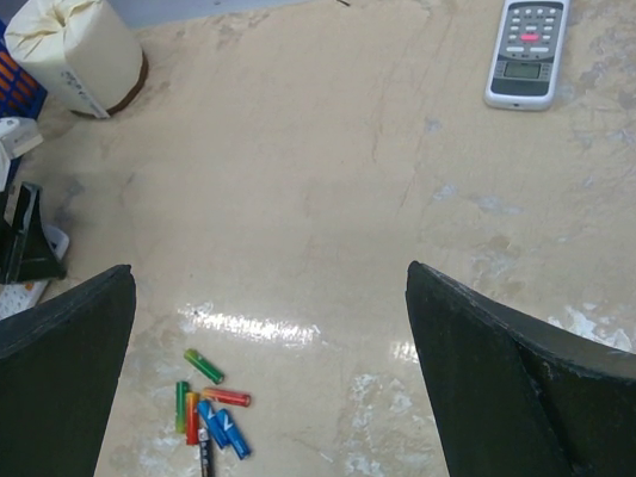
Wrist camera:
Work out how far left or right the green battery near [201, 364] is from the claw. 6.4 centimeters to the left
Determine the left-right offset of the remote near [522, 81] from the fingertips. 21.6 centimeters to the right
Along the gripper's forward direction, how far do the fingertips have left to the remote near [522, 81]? 26.5 centimeters
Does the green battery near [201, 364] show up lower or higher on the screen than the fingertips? lower
